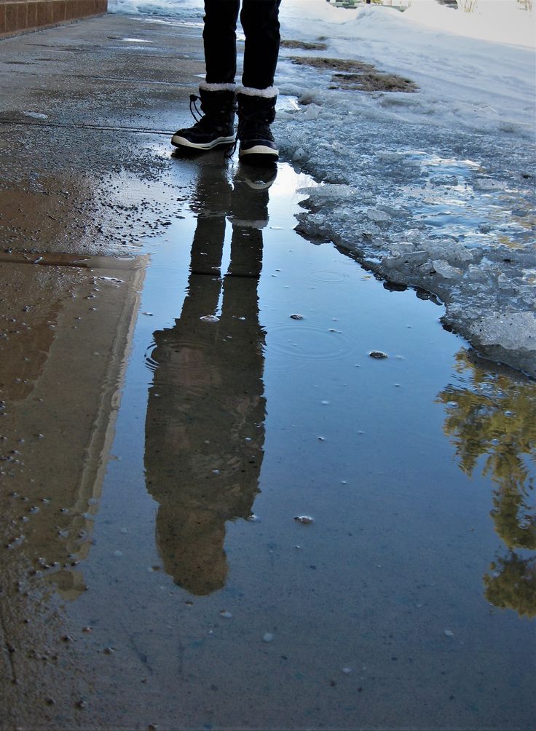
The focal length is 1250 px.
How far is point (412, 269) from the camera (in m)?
3.040
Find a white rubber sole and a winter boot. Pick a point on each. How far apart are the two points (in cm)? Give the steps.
White rubber sole: at (201, 145), depth ≈ 390.5 cm
Winter boot: at (256, 127), depth ≈ 392.2 cm
Difference across the image ≈ 18.3 cm
Depth difference = 392.2 - 390.5 = 1.7 cm
Straight-line distance = √(difference across the image² + depth difference²) = √(18.3² + 1.7²) = 18.4 cm
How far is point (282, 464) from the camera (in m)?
2.334
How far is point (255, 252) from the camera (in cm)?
306.7
